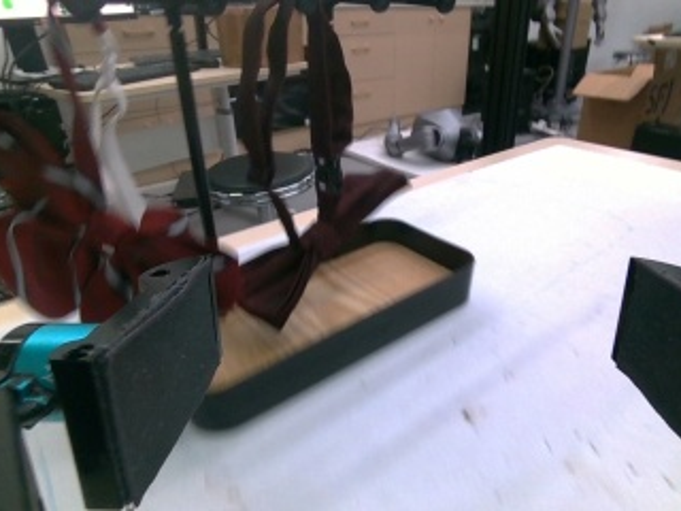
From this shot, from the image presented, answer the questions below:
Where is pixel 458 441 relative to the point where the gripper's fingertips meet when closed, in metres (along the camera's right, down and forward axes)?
(0.039, 0.081, 0.102)

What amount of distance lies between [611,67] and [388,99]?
83.47 inches

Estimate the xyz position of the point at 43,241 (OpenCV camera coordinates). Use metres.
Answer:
(-0.138, -0.006, 0.224)

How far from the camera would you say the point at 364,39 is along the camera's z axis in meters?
2.93

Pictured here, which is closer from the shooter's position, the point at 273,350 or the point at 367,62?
the point at 273,350

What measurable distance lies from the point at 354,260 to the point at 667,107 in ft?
7.89

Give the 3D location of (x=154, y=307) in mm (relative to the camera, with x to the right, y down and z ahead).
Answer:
(-29, 8, 73)

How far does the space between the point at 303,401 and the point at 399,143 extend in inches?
96.84

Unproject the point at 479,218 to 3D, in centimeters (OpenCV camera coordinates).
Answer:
(13.3, -3.5, 43.2)

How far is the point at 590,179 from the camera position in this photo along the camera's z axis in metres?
0.51

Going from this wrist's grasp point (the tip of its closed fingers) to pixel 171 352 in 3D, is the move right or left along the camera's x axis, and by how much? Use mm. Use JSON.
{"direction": "left", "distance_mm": 44}

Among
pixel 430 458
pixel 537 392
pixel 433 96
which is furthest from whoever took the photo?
pixel 433 96

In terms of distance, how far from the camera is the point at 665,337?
78mm

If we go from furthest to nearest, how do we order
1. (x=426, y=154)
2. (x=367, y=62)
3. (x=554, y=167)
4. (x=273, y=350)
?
(x=367, y=62), (x=426, y=154), (x=554, y=167), (x=273, y=350)

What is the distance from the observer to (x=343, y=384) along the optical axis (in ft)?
0.83

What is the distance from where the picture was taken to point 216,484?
203 mm

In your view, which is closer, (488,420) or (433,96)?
(488,420)

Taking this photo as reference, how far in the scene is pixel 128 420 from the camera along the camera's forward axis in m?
0.07

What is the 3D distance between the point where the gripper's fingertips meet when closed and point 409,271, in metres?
0.22

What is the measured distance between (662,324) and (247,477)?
0.18 meters

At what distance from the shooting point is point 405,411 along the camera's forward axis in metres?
0.23

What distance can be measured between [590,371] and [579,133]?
2264 mm

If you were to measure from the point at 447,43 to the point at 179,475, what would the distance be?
12.073 feet

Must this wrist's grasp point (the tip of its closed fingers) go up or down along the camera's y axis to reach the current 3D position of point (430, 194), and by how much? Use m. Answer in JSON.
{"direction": "up", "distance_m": 0.072}

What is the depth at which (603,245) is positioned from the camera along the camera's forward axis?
0.38 meters

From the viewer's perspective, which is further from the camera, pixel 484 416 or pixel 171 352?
pixel 484 416

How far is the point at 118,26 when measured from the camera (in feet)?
6.81
